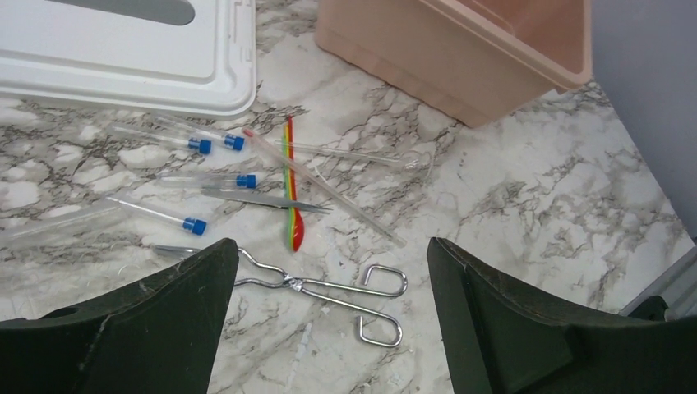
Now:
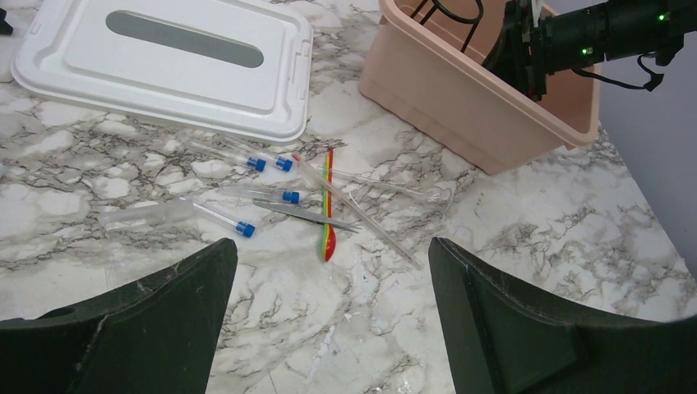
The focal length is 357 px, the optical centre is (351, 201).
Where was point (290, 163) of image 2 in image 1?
[241, 141]
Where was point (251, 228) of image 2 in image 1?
[202, 224]
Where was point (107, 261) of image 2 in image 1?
[21, 287]
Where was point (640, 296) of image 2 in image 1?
[630, 245]
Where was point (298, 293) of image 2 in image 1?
[266, 292]
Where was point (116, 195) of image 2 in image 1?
[22, 203]
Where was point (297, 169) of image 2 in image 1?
[251, 146]
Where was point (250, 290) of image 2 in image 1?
hidden
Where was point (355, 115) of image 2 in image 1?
[315, 74]
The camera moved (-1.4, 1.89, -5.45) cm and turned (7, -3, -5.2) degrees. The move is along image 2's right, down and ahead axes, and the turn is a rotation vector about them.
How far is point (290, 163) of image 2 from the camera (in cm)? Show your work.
In image 1: (241, 141)
Lens distortion: small
Without the rotation = (241, 141) rotated by (-7, 3, 5.2) degrees = (266, 177)
Shift in x = 266 - 290 = -24 px
Pixels from centre = 266 - 351 = -85 px
Depth = (focal length × move right - pixels from centre × move ahead) / shift = (357 × (-1.4) - (-85) × (-5.45)) / (-24) = (-499.8 - 463.25) / (-24) = -963.05 / (-24) = 40.1 cm
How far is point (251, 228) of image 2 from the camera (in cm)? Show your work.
In image 1: (202, 224)
Lens distortion: small
Without the rotation = (202, 224) rotated by (-7, 3, 5.2) degrees = (218, 255)
Shift in x = 218 - 251 = -33 px
Pixels from centre = 218 - 351 = -133 px
Depth = (focal length × move right - pixels from centre × move ahead) / shift = (357 × (-1.4) - (-133) × (-5.45)) / (-33) = (-499.8 - 724.85) / (-33) = -1224.65 / (-33) = 37.1 cm
